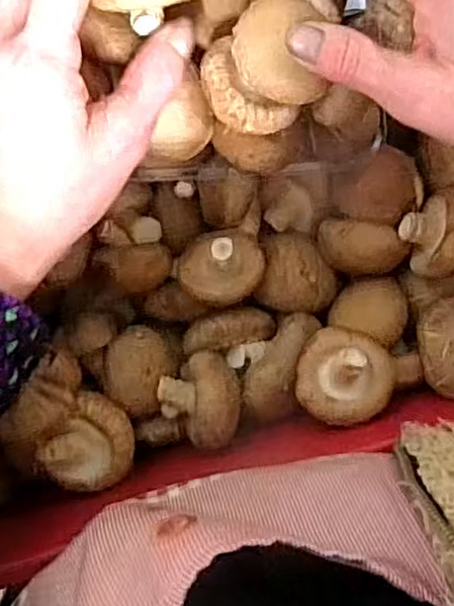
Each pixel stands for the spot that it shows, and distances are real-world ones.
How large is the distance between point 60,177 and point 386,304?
17.9 cm

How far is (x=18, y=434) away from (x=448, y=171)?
0.254m

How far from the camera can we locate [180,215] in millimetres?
371

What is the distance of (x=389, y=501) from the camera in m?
0.247

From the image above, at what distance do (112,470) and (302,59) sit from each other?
0.221 metres

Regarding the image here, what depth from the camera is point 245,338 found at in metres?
0.357

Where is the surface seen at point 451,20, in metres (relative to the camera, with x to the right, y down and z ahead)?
(0.085, -0.107, 0.238)

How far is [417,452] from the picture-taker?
251mm

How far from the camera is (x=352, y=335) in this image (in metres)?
0.334

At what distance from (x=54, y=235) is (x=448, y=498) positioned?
184 mm

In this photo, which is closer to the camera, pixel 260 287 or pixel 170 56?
pixel 170 56

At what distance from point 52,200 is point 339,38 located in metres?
0.134

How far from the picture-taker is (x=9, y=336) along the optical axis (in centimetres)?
27.3

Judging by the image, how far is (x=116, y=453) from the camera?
34.1cm

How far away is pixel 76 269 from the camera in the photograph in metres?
0.348

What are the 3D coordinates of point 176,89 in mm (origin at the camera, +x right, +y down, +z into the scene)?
(-22, -94, 288)

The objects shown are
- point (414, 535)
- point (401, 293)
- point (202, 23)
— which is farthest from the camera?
point (401, 293)

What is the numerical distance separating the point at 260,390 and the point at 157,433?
0.065 m

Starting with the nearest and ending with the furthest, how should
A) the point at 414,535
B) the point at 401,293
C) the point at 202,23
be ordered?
1. the point at 414,535
2. the point at 202,23
3. the point at 401,293

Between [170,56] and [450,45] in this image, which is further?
[170,56]

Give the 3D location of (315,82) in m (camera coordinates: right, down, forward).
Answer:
(0.038, -0.095, 0.275)

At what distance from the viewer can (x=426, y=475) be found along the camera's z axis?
0.771ft

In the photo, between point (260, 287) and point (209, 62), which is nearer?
point (209, 62)
